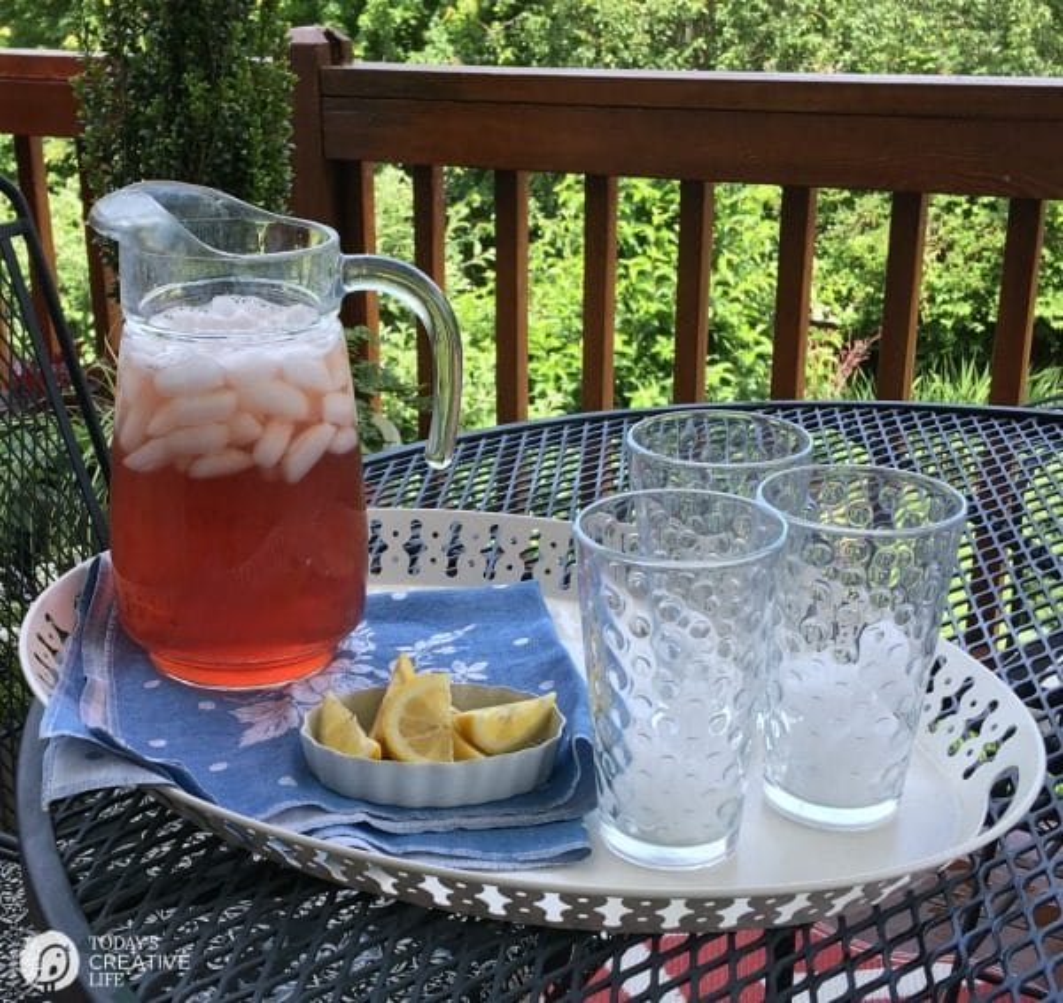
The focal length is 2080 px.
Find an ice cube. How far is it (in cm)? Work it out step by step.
Location: (193, 410)
Edges: (147, 424), (234, 399)
Apparent size = sqrt((234 - 147)**2 + (424 - 399)**2) = 91 px
Real size ~ 4.1 cm
Depth = focal length * real size / apparent size = 2080 * 4.1 / 91 = 93.7 cm
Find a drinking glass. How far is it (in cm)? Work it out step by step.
Location: (675, 663)
Edges: (668, 865), (679, 489)
Apparent size = sqrt((679 - 668)**2 + (865 - 489)**2) = 376 px
Real size ~ 15.0 cm
Depth = focal length * real size / apparent size = 2080 * 15.0 / 376 = 83.0 cm
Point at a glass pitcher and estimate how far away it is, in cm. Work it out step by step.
Location: (245, 433)
Edges: (241, 202), (245, 684)
Apparent size = sqrt((245 - 241)**2 + (684 - 202)**2) = 482 px
Real size ~ 22.0 cm
Depth = focal length * real size / apparent size = 2080 * 22.0 / 482 = 94.9 cm
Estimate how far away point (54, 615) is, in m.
1.00
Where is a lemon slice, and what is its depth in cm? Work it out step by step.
Location: (505, 723)
Edges: (459, 734), (551, 713)
Apparent size = sqrt((551 - 459)**2 + (734 - 713)**2) = 94 px
Real size ~ 4.0 cm
Depth = focal length * real size / apparent size = 2080 * 4.0 / 94 = 88.5 cm
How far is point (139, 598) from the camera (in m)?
0.96
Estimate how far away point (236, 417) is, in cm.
93.5
